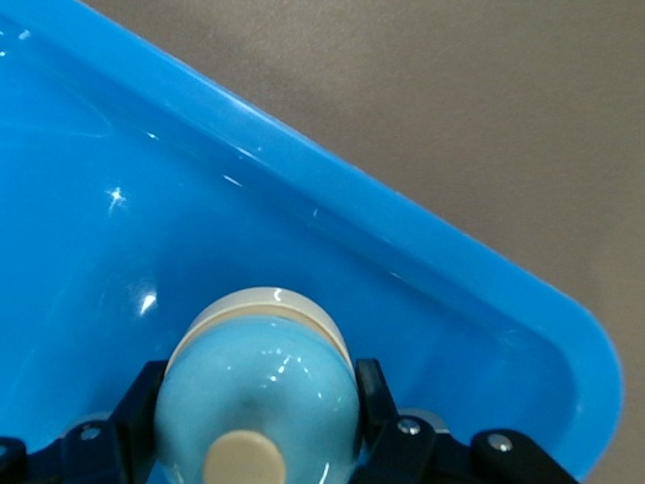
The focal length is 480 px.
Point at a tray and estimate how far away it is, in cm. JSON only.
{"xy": [266, 179], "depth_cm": 15.3}
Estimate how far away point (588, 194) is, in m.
0.173
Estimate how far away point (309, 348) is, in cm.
12.5
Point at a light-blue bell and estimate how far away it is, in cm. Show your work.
Position in the image: (256, 395)
Edge pixels: (159, 392), (357, 392)
Size in the image = 357 - 159 = 198 px
Physical size: about 5.3 cm
Depth = focal length * physical size / size in the image = 480 * 5.3 / 198 = 12.8 cm
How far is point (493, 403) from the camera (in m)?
0.174
